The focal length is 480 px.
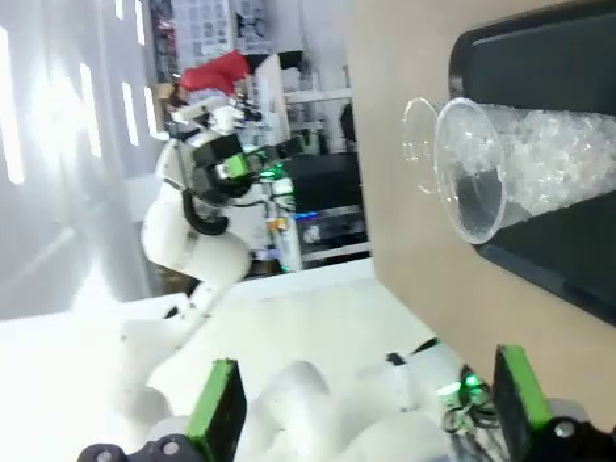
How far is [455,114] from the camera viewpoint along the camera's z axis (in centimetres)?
28.7

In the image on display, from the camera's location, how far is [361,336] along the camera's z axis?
74.62 inches

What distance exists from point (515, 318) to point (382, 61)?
573 millimetres

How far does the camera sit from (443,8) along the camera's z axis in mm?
606

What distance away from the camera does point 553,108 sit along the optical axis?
41.8cm

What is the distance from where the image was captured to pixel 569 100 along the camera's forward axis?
0.391 metres

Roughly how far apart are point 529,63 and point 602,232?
0.616ft

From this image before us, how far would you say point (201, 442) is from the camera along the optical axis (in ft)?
0.338

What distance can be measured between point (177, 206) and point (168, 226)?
0.105 feet

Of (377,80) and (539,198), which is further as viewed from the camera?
(377,80)

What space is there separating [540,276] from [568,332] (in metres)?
0.073

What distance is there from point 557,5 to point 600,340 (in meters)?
0.326

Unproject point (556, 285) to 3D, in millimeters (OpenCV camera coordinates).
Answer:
(267, 60, 467)

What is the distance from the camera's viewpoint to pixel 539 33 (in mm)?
405

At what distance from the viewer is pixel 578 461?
0.081 meters

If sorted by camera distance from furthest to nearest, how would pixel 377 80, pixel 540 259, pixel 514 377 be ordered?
pixel 377 80 → pixel 540 259 → pixel 514 377

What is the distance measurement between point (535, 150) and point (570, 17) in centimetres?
19.2

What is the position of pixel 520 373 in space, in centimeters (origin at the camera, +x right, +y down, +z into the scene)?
(5.6, 3.8, 11.6)

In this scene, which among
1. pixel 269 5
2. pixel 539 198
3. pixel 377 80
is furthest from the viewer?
pixel 269 5

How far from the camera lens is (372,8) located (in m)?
0.885

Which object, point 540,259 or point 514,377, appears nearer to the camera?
point 514,377

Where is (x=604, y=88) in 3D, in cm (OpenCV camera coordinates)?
(24.9, -11.9, 33.7)
